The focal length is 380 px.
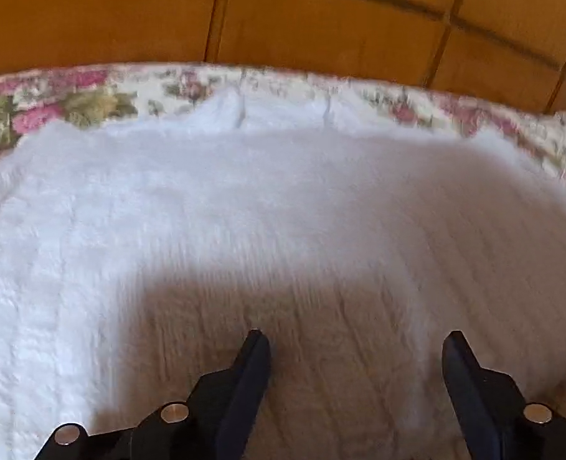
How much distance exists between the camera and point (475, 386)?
8.1 centimetres

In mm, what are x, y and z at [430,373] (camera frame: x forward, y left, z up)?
(125, -52, -53)

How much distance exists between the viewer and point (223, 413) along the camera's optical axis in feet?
0.255

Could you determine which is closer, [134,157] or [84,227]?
[84,227]

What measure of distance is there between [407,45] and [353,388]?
0.621 meters

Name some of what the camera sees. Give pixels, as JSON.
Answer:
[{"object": "folded white garment", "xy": [233, 234]}]

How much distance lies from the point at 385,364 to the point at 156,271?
93 mm

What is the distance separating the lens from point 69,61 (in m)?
0.466

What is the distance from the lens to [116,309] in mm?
131

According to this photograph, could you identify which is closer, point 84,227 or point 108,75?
point 84,227

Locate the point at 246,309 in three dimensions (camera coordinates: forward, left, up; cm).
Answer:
(13.7, 1.4, -2.8)

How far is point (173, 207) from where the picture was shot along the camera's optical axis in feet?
0.581

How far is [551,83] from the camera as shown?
0.693 metres

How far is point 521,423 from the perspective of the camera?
0.204 feet

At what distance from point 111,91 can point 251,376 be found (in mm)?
341

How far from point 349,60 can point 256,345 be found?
0.578m

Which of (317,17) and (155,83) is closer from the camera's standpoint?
(155,83)

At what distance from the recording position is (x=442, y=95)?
1.867 ft
